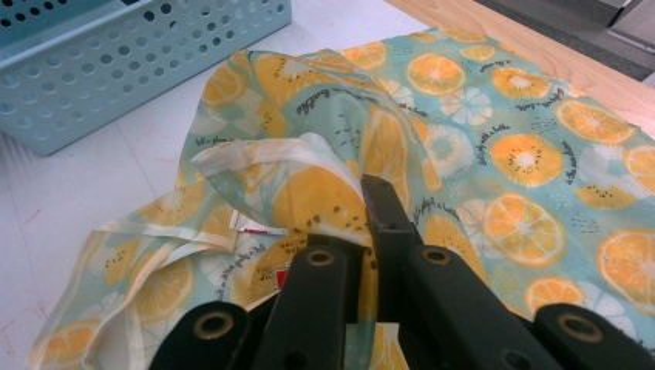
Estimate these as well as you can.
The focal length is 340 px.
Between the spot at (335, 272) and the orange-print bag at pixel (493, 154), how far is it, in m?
0.219 m
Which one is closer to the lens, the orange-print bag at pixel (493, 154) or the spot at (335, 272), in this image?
the spot at (335, 272)
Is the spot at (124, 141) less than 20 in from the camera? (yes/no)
yes
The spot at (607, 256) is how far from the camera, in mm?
206 mm
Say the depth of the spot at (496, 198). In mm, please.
231 mm
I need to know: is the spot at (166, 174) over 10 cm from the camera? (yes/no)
yes
